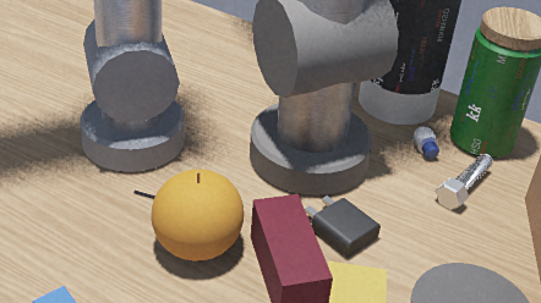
Question: Depth-wise, the block at (x=290, y=259) or the jar at (x=498, y=81): which comes first?
Answer: the block

Question: Let me know the depth of the spot at (x=273, y=295).
Answer: 22.2 in

Question: Not the pixel distance, the real one: how far is the spot at (x=457, y=44) from the block at (x=290, y=259)?
Answer: 95.3 in

Question: Please give distance of the spot at (x=460, y=40) from the spot at (x=109, y=104).
Answer: 94.8 in

Question: Is the distance from the camera to the spot at (x=460, y=40) smaller than the distance from the camera to the spot at (x=109, y=104)? True or false?
Answer: false

Question: What's the straight distance from the spot at (x=404, y=22) over to the jar at (x=498, y=81)?
Answer: 4.3 in

Question: What is the distance between the spot at (x=264, y=69) and the spot at (x=273, y=295), measured point to point?
Answer: 8.0 in

Question: I need to know: is the spot at (x=201, y=104) over 13 in from the camera? True or false?
Answer: true

